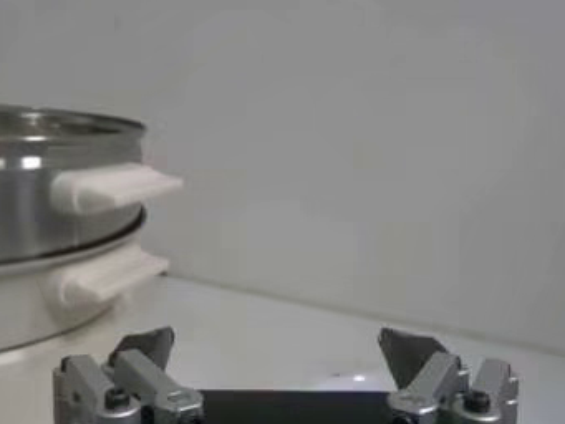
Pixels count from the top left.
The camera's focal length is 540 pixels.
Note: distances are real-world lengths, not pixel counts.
How far do you reckon the point at [310, 201] is from the point at [358, 353]? Reply in plain English.
The segment joining the point at [310, 201] and the point at [358, 353] has a length of 7.5 in.
Work out whether the point at [358, 353] or the point at [310, 201] is the more distant one. Reply in plain English.
Comparing the point at [310, 201] and the point at [358, 353], the more distant object is the point at [310, 201].
I need the actual distance from the point at [277, 419] to the point at [131, 252], not the on-screen one. Reply in plain English.
As the crow flies, the point at [277, 419] to the point at [131, 252] is 10.1 in.
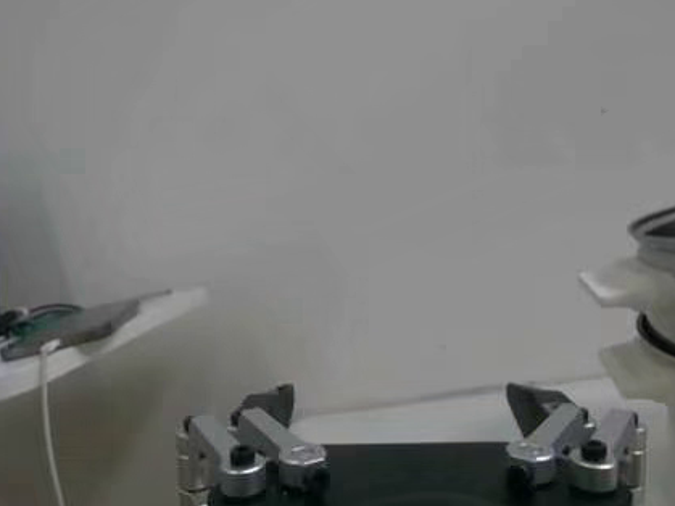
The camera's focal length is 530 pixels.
How far do you reckon the point at [155, 216] is from the point at [160, 345]? Reply in plain English.
The segment joining the point at [155, 216] and the point at [160, 345] has a length of 7.4 in.
I need the actual distance from the point at [508, 129] to the point at [305, 97], not the on-screen one. Reply in plain English.
As the crow flies, the point at [508, 129] to the point at [305, 97] is 10.3 in.
